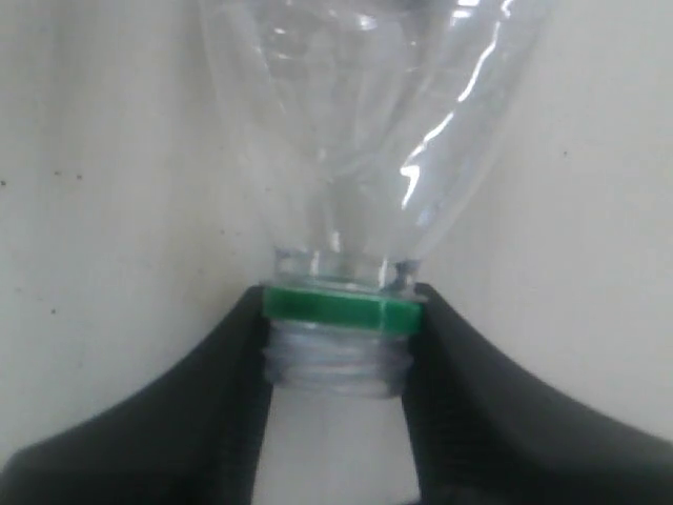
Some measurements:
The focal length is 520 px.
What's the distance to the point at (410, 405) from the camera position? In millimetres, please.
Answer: It's 114 millimetres away.
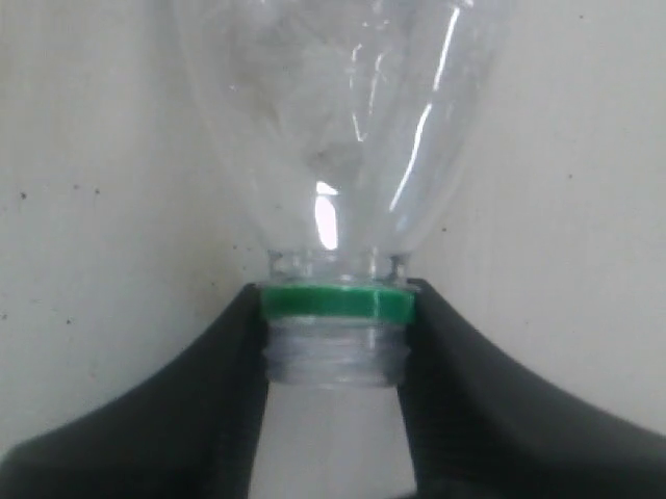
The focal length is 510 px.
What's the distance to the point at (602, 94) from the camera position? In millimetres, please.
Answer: It's 146 millimetres away.
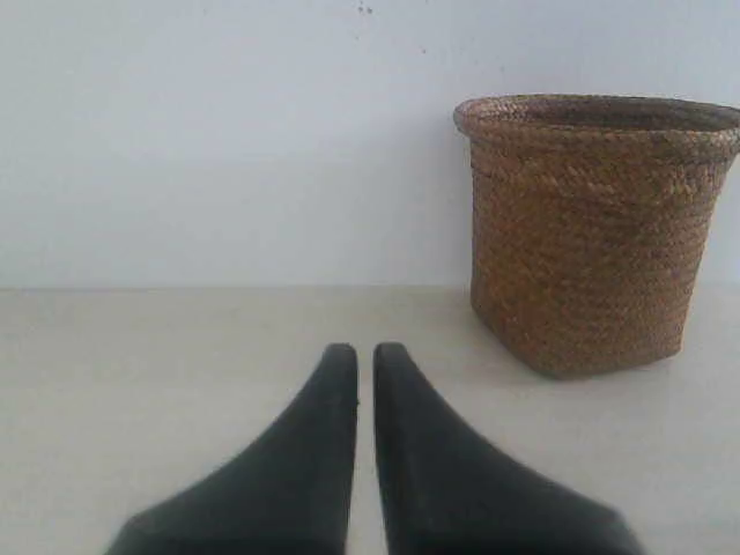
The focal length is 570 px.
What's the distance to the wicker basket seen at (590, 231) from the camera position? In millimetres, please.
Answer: It's 465 millimetres away.
